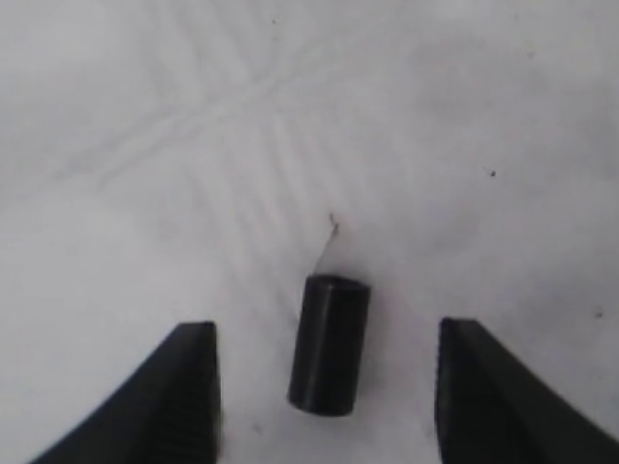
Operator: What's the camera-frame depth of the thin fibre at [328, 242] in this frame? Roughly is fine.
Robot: approx. 20 cm
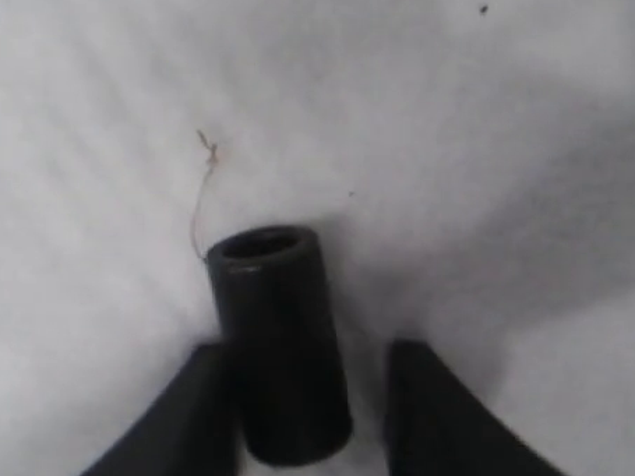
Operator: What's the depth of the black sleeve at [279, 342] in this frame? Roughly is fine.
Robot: approx. 10 cm
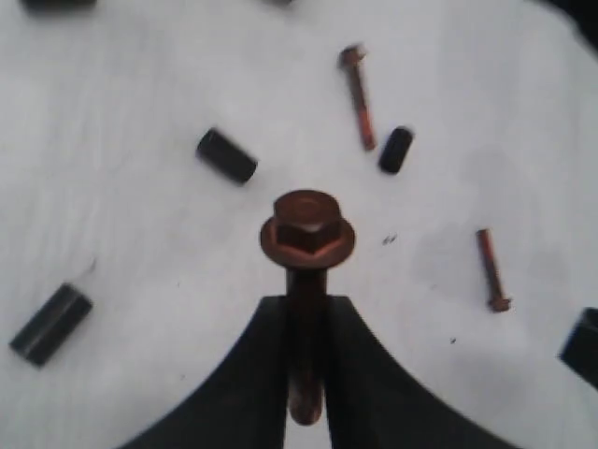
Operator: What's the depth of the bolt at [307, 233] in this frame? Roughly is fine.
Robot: approx. 9 cm
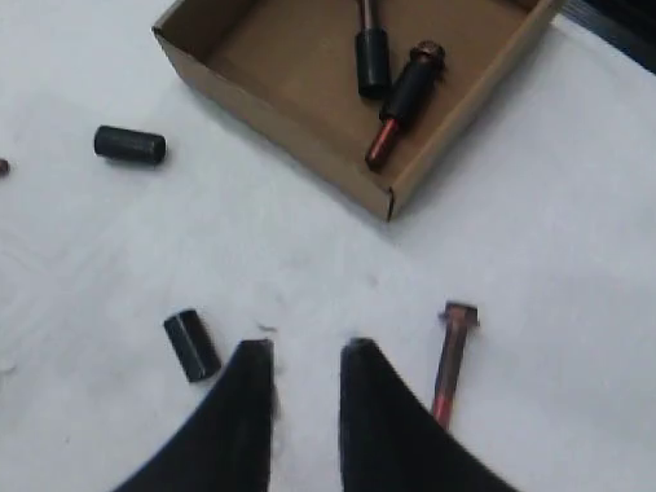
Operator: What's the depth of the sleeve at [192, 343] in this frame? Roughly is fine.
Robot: approx. 29 cm
